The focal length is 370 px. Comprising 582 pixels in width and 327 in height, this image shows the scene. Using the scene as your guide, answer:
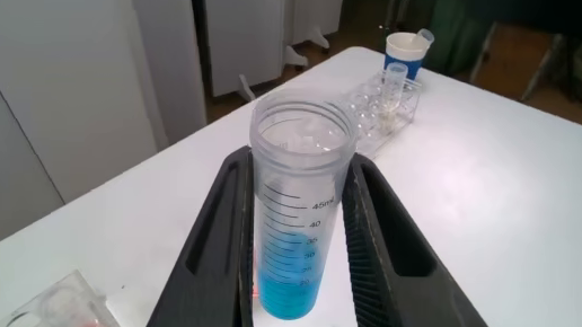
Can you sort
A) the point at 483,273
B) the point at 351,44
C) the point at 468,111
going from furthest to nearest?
the point at 351,44
the point at 468,111
the point at 483,273

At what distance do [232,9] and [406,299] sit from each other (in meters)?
1.762

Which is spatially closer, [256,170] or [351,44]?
[256,170]

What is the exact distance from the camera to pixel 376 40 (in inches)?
95.38

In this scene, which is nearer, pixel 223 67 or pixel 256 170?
pixel 256 170

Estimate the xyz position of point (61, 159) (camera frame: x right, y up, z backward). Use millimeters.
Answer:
(-750, 14, -1128)

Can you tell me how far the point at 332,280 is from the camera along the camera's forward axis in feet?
1.372

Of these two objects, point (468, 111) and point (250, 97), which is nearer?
point (468, 111)

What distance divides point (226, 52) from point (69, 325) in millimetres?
1618

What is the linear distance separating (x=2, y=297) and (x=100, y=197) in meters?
0.162

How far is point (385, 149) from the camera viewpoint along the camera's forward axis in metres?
0.598

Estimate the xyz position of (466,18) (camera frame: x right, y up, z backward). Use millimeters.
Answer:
(847, 704, -1862)

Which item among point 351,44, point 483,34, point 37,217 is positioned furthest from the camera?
point 351,44

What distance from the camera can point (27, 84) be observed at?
95.2 centimetres

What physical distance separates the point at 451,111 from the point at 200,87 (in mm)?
912

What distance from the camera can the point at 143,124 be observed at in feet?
3.533

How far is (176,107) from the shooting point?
4.384 ft

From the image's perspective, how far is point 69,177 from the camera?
118.1cm

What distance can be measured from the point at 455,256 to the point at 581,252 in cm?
15.9

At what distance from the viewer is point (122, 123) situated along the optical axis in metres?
1.064

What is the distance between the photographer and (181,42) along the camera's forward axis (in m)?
1.189

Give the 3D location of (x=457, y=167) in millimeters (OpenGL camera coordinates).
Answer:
(252, -7, -576)

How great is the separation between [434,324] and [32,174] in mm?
1376
